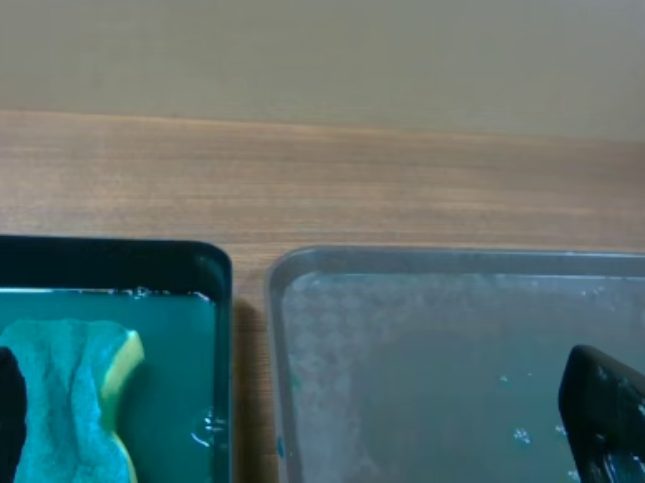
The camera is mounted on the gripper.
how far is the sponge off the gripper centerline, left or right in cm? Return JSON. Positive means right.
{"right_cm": -10.6}
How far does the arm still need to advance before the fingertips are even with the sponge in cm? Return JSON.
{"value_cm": 12.9}
